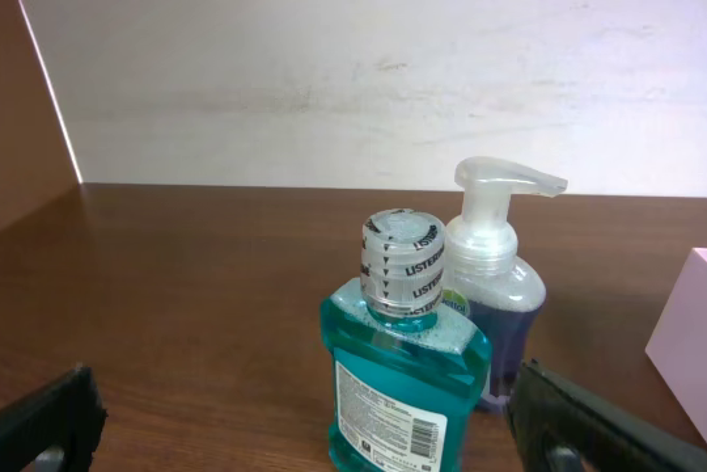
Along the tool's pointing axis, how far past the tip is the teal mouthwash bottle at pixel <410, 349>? 6.0cm.
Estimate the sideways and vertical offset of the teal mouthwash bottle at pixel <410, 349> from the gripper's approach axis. 4.1cm to the right and 4.1cm down.
